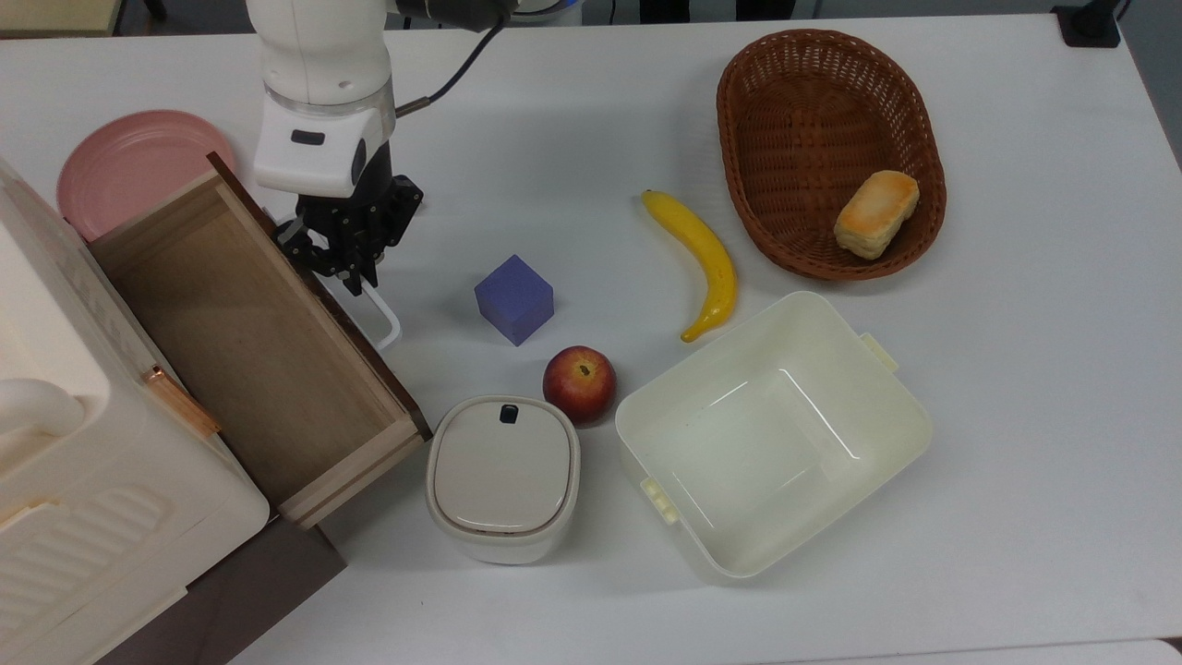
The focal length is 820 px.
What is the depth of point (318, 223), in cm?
65.6
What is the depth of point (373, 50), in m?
0.546
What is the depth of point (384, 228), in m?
0.728
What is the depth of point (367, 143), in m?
0.574
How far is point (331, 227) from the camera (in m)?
0.669
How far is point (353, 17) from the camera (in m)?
0.509
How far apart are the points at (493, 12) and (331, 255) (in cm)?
25.3
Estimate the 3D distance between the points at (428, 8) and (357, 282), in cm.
25.7
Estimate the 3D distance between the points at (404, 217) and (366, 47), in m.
0.204
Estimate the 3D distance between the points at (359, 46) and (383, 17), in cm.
2.7
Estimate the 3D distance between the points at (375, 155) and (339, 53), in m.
0.101
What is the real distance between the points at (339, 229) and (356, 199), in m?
0.047
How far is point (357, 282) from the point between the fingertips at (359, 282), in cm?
2.1
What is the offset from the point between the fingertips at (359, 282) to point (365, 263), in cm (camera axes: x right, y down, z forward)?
1.1, -1.5, -2.1
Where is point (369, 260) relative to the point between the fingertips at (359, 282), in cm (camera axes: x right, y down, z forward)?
1.7, -1.7, -2.9
